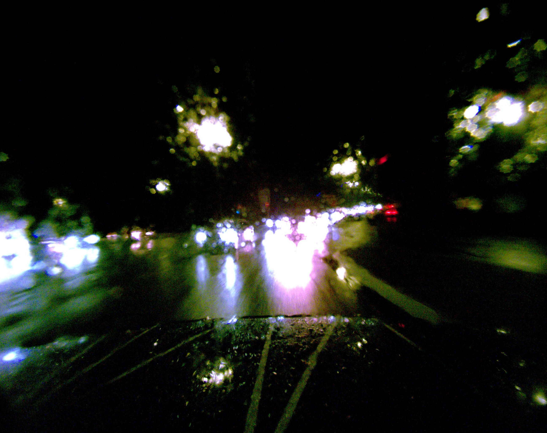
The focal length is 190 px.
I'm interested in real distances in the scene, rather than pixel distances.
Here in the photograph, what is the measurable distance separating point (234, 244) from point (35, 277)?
669cm

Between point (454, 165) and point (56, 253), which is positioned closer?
point (56, 253)

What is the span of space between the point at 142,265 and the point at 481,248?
13220mm

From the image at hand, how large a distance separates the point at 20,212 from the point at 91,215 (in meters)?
26.2

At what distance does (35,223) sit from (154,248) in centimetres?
5703

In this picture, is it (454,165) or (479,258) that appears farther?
(454,165)

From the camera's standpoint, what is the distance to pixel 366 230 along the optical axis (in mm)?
16407

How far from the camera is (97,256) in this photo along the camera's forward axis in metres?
10.2

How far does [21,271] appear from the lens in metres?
7.34

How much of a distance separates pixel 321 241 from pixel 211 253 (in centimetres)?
639

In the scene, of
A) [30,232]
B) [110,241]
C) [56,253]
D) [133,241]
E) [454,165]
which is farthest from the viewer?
[30,232]

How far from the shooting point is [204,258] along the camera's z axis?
341 inches

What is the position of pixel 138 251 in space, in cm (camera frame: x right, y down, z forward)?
(-832, 198, 1172)

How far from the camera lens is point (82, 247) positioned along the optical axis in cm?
1570

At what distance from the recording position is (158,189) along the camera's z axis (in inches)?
1523

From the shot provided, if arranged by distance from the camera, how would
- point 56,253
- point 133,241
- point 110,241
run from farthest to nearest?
point 110,241 → point 133,241 → point 56,253

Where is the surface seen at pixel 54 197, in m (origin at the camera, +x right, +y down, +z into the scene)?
(-58.52, -5.69, 51.08)

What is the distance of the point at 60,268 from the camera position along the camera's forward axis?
299 inches

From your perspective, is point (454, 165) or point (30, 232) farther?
point (30, 232)

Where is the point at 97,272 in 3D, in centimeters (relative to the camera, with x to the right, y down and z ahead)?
(-612, 184, 663)

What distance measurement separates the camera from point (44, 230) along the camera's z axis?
45.5m

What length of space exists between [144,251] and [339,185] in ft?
77.8

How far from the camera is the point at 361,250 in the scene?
760 centimetres
